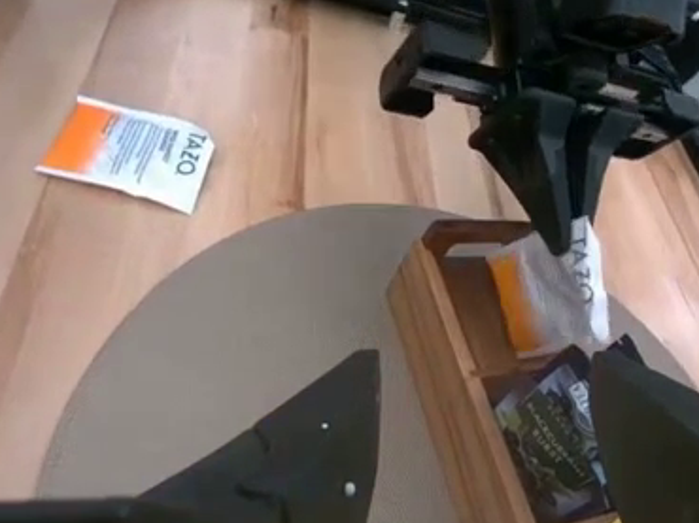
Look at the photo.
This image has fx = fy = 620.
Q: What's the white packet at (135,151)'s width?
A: 8 centimetres
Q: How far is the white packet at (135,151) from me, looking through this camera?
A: 35 centimetres
